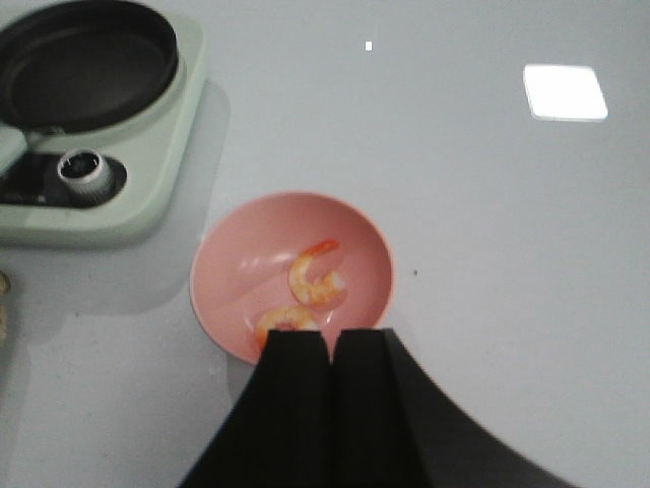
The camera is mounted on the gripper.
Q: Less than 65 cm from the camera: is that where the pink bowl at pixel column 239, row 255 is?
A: yes
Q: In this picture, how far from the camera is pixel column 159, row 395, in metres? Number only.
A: 0.344
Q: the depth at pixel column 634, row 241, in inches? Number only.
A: 16.1
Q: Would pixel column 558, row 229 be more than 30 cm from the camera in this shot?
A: yes
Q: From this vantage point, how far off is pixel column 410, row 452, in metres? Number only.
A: 0.078
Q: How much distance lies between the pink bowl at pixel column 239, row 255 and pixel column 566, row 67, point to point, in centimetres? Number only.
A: 40.2
